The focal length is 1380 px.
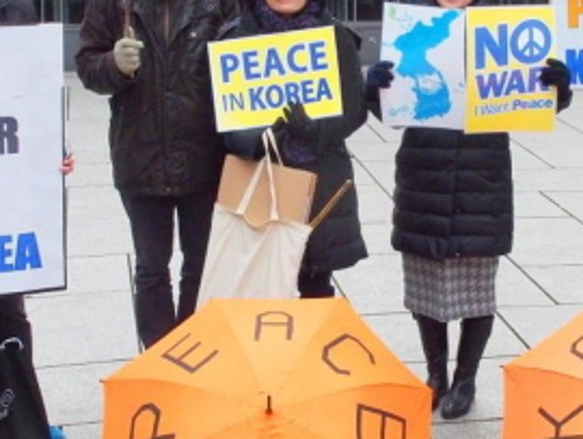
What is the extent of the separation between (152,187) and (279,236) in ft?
1.91

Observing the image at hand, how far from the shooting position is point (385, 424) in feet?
12.1

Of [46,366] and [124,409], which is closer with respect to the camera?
[124,409]

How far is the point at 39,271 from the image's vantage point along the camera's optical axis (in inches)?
183

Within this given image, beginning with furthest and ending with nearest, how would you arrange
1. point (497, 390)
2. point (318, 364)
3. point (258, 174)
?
point (497, 390)
point (258, 174)
point (318, 364)

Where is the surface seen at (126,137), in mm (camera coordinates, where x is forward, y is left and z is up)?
(4770, 560, 281)

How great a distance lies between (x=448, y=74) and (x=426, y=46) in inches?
5.2

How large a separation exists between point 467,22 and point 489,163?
513mm

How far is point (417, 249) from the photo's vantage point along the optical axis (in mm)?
4955

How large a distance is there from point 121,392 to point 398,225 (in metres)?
1.58

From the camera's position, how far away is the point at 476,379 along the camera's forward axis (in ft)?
17.3

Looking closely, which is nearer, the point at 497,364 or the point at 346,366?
the point at 346,366

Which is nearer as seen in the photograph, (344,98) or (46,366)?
(344,98)

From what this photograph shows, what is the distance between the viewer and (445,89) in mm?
4840

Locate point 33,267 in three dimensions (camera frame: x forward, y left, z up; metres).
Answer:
(4.65, 0.85, -0.16)

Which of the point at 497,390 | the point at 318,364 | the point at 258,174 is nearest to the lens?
the point at 318,364

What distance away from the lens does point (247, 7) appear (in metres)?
4.79

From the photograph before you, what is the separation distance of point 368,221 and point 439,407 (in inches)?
111

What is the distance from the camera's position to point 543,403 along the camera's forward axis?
3.63 metres

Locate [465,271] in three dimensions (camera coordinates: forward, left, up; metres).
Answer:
(4.95, -0.63, -0.19)

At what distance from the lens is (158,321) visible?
5022mm

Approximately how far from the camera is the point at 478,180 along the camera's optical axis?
4.92 m

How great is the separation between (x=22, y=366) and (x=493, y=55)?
1.93 metres
